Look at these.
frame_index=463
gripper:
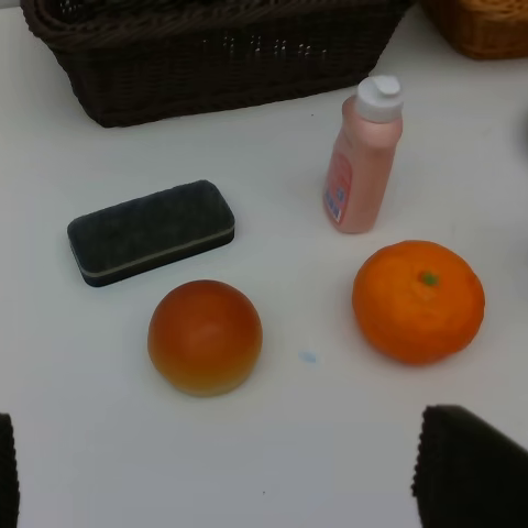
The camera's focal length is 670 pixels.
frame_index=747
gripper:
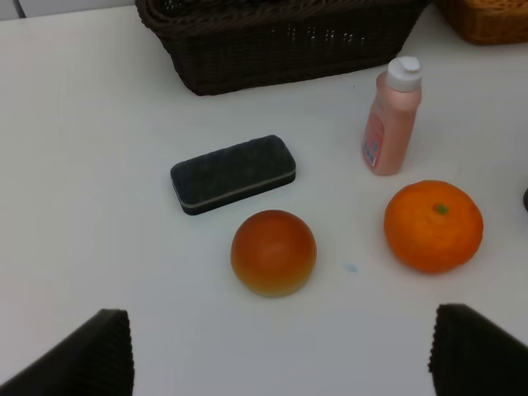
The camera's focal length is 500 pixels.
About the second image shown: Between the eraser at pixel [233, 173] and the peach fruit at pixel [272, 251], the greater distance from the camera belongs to the eraser.
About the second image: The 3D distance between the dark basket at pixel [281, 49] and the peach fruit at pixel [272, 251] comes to 22.2 cm.
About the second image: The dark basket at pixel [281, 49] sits 47.2 cm from the camera.
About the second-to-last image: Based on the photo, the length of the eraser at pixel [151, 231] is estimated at 10.4 cm.
